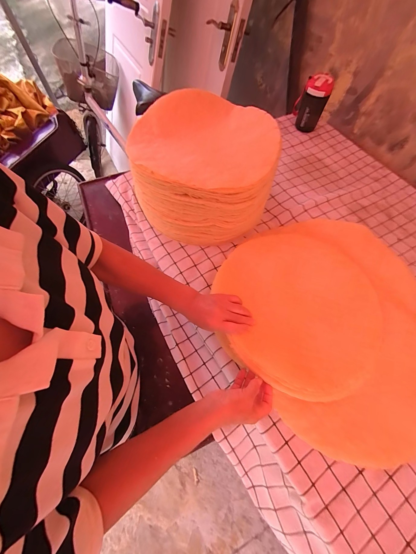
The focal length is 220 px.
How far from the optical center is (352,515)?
1.187ft

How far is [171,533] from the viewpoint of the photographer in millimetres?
904

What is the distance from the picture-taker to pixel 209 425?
32.3 cm

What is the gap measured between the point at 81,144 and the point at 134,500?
5.447 feet

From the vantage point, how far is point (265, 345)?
1.406 feet

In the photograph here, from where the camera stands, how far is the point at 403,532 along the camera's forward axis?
0.354m

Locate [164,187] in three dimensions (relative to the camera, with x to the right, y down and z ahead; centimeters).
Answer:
(-9.2, -18.9, 46.7)

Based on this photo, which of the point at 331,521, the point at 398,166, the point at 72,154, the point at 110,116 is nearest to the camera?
the point at 331,521

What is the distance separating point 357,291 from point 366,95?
777 millimetres

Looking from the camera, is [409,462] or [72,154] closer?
[409,462]

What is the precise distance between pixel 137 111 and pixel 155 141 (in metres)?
0.566

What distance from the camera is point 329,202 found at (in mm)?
661

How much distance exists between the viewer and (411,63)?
0.662 m

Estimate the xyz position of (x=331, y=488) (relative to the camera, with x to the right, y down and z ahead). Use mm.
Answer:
(210, 361, 377)

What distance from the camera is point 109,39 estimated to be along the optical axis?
1.307m

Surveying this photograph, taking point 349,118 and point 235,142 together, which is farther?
point 349,118

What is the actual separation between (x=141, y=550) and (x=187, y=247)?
1231 millimetres

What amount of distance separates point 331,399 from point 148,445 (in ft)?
1.060

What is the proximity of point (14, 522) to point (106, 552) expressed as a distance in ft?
3.987

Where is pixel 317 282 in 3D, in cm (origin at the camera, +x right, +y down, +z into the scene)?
(25.4, 1.2, 51.3)

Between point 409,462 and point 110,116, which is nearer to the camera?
point 409,462

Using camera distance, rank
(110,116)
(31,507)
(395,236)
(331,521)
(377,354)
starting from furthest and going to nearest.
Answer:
(110,116)
(395,236)
(377,354)
(331,521)
(31,507)

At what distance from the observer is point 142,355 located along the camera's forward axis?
0.513 m
